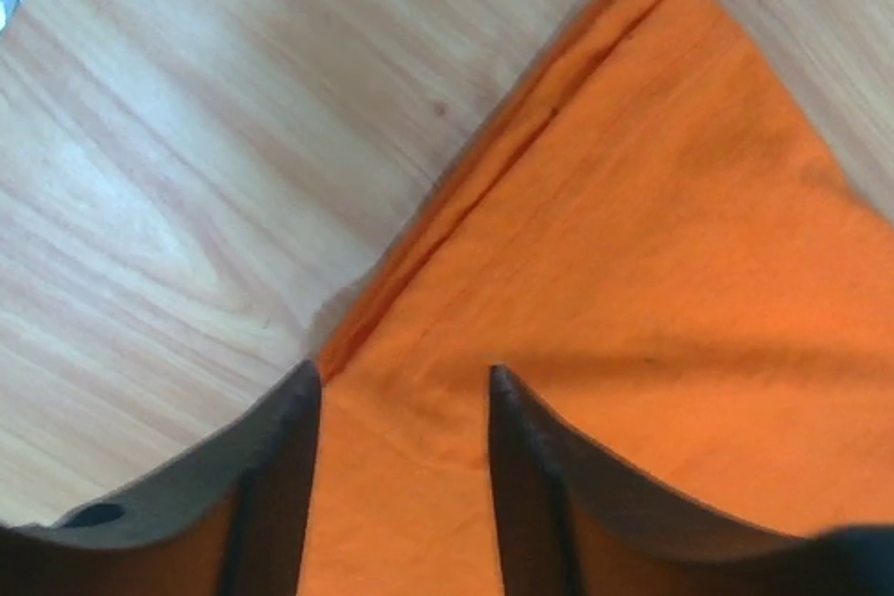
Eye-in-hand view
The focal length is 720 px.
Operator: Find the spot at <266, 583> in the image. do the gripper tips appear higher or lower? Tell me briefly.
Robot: The gripper tips are higher in the image.
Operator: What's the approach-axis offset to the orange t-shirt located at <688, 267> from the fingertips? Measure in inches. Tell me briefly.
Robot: About 2.1 inches, forward only.
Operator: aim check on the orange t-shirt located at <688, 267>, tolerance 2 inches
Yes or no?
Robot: no
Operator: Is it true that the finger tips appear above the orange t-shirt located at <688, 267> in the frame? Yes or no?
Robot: No.
